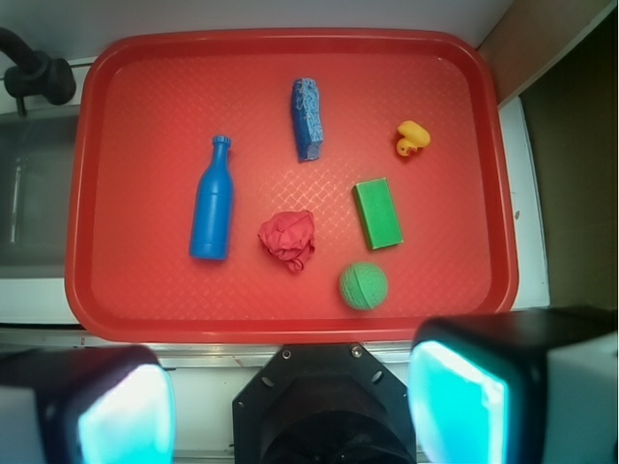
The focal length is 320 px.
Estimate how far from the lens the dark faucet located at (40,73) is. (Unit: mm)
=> About 290 millimetres
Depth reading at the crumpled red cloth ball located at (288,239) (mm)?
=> About 281 millimetres
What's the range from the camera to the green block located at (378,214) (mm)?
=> About 296 millimetres
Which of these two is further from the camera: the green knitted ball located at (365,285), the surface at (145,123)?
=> The surface at (145,123)
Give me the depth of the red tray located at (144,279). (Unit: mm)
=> About 297 millimetres
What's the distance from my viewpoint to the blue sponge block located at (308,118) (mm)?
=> About 291 millimetres
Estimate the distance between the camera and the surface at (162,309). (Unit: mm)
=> About 294 millimetres
